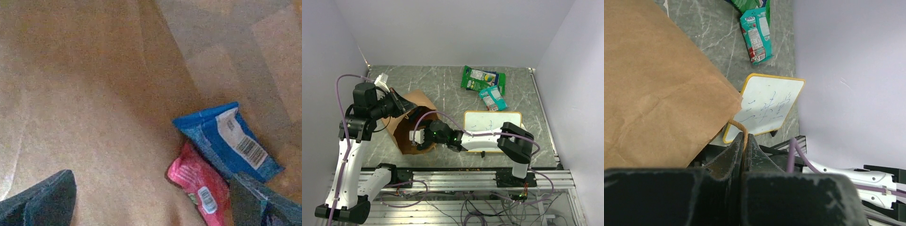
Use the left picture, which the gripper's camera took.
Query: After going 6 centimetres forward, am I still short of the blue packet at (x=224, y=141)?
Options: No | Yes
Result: Yes
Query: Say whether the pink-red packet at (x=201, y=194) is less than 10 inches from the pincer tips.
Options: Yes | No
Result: Yes
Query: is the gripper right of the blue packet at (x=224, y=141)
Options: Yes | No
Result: No
